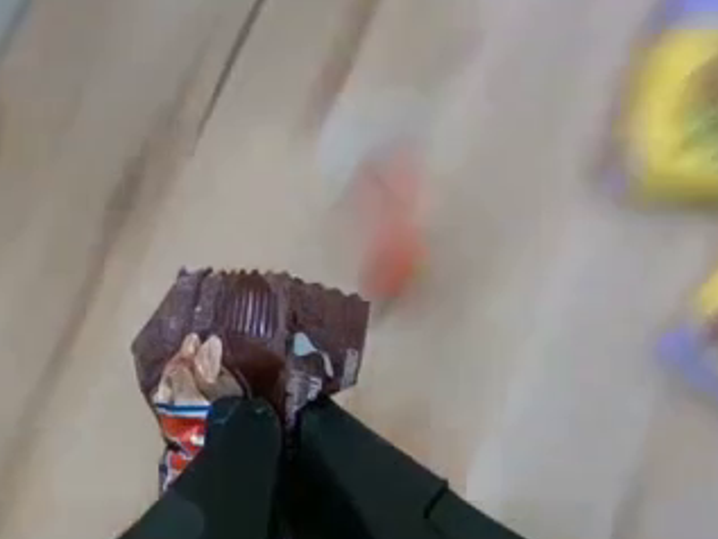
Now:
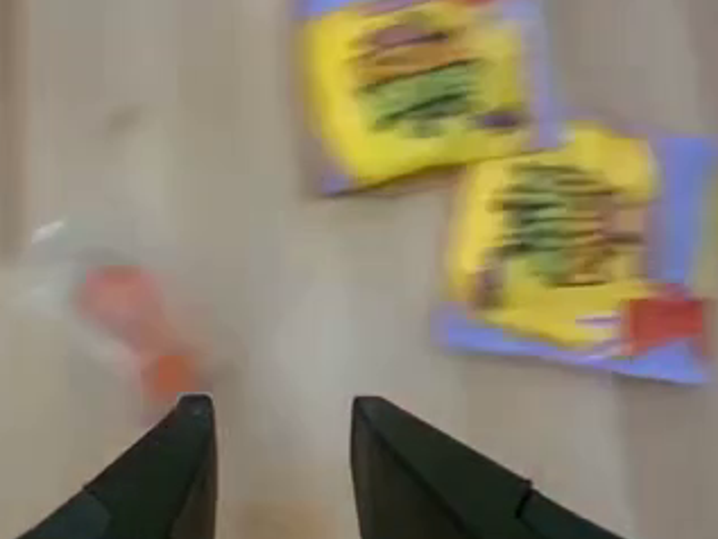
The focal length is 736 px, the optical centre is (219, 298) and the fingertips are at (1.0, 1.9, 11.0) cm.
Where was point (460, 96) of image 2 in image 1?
out of view
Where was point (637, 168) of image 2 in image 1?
out of view
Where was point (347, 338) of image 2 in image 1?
[565, 320]
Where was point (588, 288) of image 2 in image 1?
out of view
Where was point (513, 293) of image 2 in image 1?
out of view
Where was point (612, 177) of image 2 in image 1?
out of view
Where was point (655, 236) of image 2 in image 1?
out of view
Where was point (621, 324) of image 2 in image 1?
out of view
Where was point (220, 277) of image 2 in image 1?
[477, 212]
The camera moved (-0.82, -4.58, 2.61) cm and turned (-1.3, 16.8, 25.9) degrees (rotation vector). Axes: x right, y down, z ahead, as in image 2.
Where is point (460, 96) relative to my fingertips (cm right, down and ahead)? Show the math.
Match in image 1: out of view, so can't triangulate
Estimated depth ≈ 22.8 cm
Right of the camera = (x - centre x) * depth / focal length = (460 - 219) * 22.8 / 736 = 7.5 cm
Down from the camera = (y - centre y) * depth / focal length = (96 - 298) * 22.8 / 736 = -6.3 cm
From the fingertips = (right, down, depth) - fingertips = (7.5, -6.3, 22.8) - (1.0, 1.9, 11.0) = (6.5, -8.2, 11.8) cm
Between the fingers? no
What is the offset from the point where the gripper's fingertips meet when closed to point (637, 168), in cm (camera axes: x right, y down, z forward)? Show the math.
Match in image 1: out of view, so can't triangulate
Estimated depth ≈ 22.8 cm
Right of the camera ≈ 13.1 cm
Down from the camera ≈ -4.1 cm
From the fingertips = (right, down, depth) - fingertips = (13.1, -4.1, 22.8) - (1.0, 1.9, 11.0) = (12.1, -6.0, 11.8) cm
Between the fingers? no
